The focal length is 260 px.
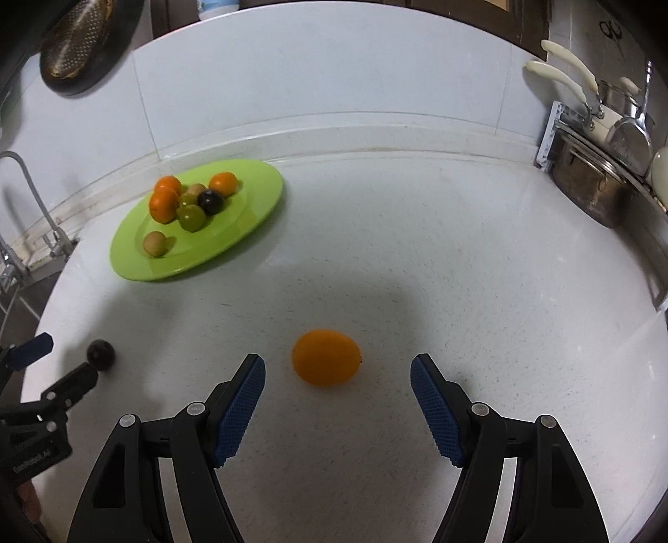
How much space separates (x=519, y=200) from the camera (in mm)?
284

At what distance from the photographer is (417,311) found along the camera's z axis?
176 mm

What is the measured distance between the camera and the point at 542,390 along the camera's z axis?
12.9 centimetres

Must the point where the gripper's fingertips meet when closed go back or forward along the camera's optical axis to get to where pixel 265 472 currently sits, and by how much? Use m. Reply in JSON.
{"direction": "back", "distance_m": 0.018}

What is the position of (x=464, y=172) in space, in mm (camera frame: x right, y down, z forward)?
(187, -169, 321)

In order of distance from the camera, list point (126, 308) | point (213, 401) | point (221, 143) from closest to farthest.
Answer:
point (213, 401) → point (126, 308) → point (221, 143)

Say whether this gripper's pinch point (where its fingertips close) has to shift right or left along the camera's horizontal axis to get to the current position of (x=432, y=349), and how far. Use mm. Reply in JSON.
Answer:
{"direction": "right", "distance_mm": 61}

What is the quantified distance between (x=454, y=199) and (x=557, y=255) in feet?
0.476

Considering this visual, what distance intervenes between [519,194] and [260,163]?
14.57 inches

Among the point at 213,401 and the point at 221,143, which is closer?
the point at 213,401

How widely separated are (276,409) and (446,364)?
108 millimetres

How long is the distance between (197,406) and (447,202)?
0.294 meters

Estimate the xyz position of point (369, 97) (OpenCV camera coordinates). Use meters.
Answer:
(0.047, -0.276, 0.299)

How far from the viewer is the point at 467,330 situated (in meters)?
0.165

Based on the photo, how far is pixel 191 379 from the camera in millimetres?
144

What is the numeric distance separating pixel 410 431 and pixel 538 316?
0.146 metres

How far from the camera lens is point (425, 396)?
93mm

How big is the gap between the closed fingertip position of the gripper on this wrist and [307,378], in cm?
2.2

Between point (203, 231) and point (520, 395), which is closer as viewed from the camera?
point (520, 395)

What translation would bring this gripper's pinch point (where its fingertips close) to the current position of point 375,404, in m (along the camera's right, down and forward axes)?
(0.021, 0.031, 0.007)

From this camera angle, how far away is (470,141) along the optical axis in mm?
353

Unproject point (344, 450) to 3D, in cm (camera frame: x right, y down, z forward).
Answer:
(0.4, 8.9, 12.0)

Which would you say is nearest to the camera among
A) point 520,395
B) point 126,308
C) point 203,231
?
point 520,395

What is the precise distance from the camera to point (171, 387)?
0.456 feet

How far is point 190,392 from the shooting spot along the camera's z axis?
13.8 cm

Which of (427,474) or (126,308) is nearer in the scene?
(427,474)

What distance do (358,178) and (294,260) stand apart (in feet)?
0.504
